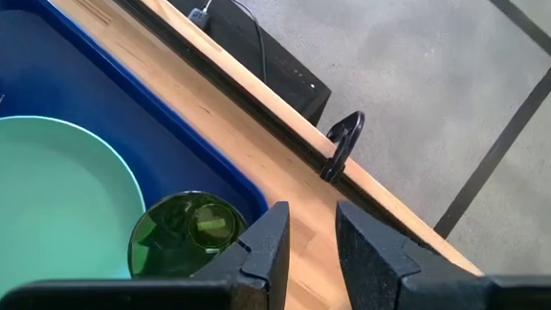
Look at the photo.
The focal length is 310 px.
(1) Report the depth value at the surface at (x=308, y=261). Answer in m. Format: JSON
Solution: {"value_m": 0.396}
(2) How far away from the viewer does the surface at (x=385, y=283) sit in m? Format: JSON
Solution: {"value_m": 0.065}
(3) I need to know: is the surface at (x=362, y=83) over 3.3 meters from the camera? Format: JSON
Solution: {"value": false}
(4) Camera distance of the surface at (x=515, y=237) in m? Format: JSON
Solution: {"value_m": 1.340}
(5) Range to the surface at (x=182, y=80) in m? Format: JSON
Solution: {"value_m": 0.400}
